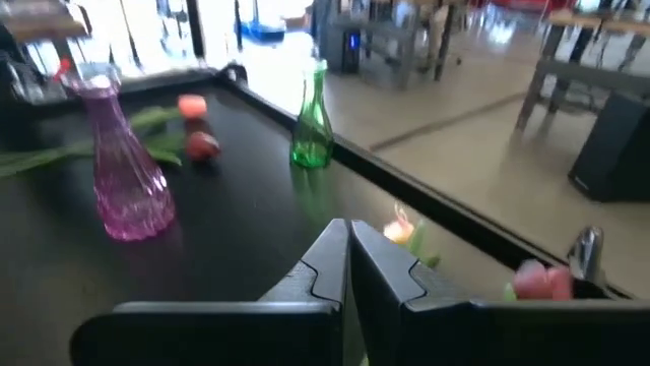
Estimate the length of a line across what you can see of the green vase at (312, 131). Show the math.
Physical span ≈ 11.5 cm
Edge pixels: (312, 72), (312, 167)
Span in the image = 167 - 72 = 95 px
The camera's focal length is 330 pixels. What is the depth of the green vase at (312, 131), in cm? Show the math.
Distance from the camera = focal length * physical span / span in the image = 330 * 11.5 / 95 = 39.9 cm
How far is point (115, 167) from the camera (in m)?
0.283
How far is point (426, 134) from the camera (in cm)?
223.4
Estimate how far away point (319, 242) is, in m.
0.084
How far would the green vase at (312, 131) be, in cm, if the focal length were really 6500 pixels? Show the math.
Distance from the camera = focal length * physical span / span in the image = 6500 * 11.5 / 95 = 786.8 cm
